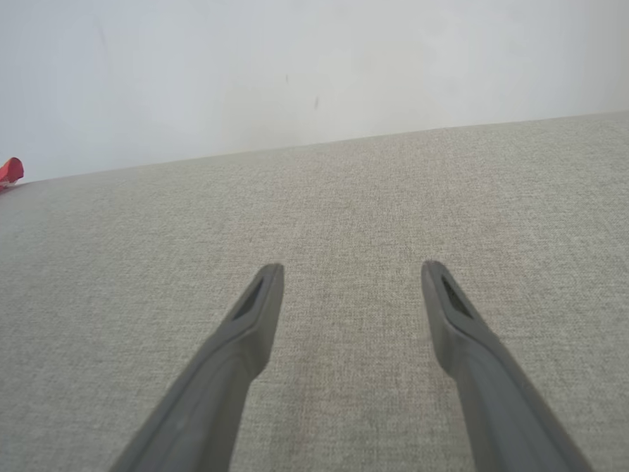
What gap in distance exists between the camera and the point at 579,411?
0.300 feet

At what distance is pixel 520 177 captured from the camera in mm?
201

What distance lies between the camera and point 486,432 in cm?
5.9

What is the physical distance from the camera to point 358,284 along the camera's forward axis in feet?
0.513

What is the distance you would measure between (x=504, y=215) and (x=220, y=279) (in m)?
0.152

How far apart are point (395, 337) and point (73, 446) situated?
0.411ft

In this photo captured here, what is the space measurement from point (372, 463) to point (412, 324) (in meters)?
0.053

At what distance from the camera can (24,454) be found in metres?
0.133

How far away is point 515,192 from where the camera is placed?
0.188 metres

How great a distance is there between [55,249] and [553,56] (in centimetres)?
52.3

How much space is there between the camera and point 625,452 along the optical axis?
0.080 metres

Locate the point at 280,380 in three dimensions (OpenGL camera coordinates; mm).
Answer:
(-12, -54, -128)

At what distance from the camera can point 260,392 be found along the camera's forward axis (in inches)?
4.99

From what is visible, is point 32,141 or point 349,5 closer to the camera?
point 349,5

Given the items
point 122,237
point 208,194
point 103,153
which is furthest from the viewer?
point 103,153

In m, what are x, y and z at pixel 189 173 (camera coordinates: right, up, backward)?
(-0.109, 0.055, -0.332)

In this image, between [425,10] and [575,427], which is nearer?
[575,427]
